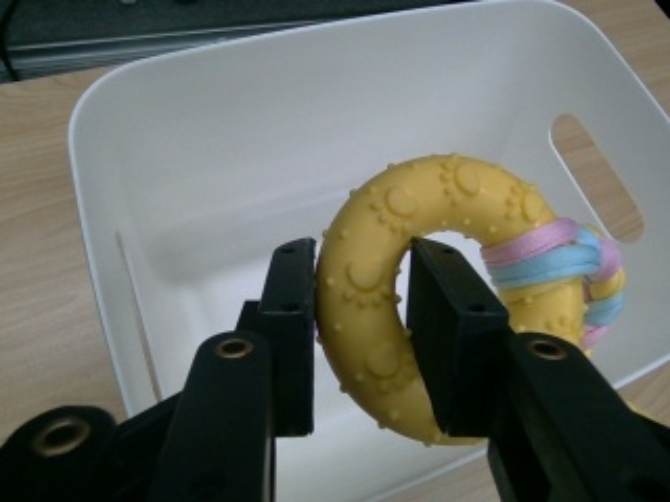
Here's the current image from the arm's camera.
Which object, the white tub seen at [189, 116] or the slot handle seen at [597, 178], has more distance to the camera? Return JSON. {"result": "slot handle"}
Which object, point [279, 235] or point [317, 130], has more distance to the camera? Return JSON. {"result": "point [279, 235]"}
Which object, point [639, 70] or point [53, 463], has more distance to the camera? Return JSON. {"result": "point [639, 70]"}
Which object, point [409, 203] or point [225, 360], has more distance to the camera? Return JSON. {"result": "point [409, 203]"}
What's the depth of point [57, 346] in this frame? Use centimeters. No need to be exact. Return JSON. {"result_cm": 27}
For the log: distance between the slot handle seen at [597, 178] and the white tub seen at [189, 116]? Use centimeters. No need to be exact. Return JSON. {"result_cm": 35}
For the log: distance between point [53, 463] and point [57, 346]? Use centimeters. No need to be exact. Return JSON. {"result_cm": 25}
